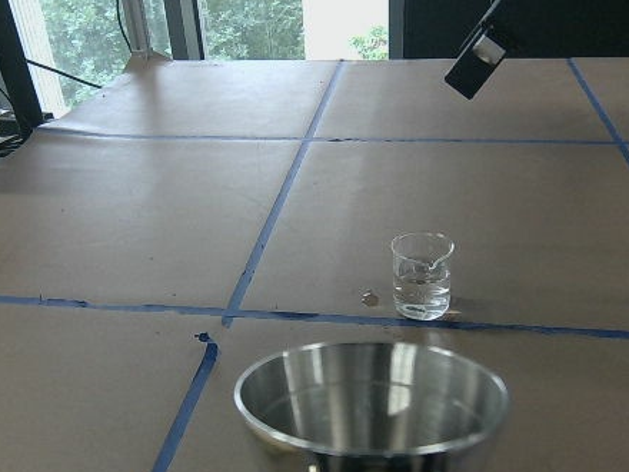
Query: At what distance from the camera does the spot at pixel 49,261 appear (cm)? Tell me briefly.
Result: The camera sees the spot at pixel 49,261 at a depth of 65.3 cm.
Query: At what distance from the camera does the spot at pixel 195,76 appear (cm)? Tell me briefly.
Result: The camera sees the spot at pixel 195,76 at a depth of 120.4 cm.
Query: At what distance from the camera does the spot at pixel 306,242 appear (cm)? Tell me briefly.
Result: The camera sees the spot at pixel 306,242 at a depth of 66.2 cm.
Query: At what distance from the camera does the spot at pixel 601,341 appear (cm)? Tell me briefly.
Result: The camera sees the spot at pixel 601,341 at a depth of 50.6 cm.
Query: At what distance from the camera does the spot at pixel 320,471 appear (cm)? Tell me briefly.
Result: The camera sees the spot at pixel 320,471 at a depth of 20.1 cm.
